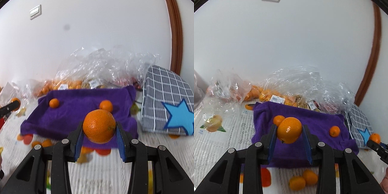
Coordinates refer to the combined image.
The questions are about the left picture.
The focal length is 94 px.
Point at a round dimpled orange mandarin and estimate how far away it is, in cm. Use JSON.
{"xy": [99, 126], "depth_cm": 9.4}
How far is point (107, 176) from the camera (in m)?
0.141
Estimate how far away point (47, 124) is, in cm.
26.9
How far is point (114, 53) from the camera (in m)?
0.290
